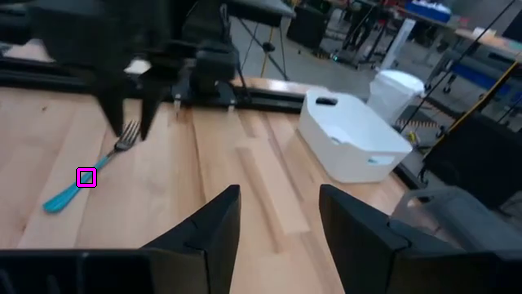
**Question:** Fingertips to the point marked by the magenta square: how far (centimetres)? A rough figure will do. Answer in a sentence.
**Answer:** Measured at the fingertips, my distance to the point marked by the magenta square is 31 cm.

